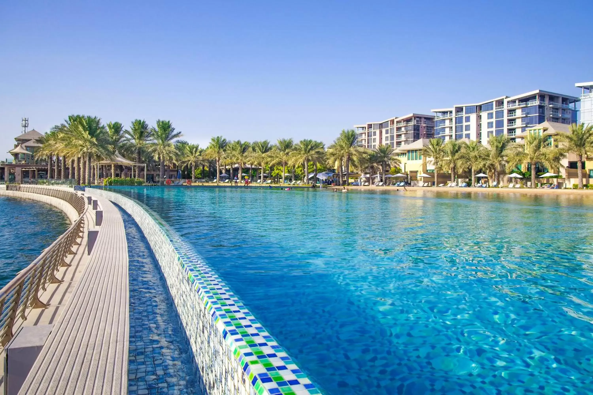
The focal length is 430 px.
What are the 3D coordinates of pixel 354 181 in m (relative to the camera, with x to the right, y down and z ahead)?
(10.13, -2.77, 74.56)

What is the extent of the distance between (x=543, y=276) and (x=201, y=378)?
729cm

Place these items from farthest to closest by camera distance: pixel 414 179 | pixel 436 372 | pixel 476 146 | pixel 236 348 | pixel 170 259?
pixel 414 179 → pixel 476 146 → pixel 170 259 → pixel 436 372 → pixel 236 348

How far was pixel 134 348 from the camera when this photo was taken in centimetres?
454

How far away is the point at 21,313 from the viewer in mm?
4664

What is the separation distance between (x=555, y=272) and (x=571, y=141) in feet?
139

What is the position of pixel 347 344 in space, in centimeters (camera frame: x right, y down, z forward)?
(63, 182, 529)

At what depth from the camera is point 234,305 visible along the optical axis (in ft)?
13.1

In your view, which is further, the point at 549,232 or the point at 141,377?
the point at 549,232

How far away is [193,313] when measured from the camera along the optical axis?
443cm

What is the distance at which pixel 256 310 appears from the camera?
20.9 ft

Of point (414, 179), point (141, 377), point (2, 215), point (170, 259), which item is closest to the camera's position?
point (141, 377)

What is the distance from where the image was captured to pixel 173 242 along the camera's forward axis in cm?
726

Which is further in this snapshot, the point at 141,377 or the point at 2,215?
the point at 2,215

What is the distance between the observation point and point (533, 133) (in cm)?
5319

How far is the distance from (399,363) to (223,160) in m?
64.8

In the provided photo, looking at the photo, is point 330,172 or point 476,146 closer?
point 476,146

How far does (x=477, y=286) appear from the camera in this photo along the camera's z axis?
24.8 ft

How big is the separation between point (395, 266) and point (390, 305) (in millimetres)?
2458

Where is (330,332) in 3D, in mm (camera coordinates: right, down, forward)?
(450, 1787, 5652)

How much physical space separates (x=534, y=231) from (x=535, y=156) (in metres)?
38.1

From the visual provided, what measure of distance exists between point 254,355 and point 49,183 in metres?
43.2

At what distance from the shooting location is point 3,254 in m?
11.8
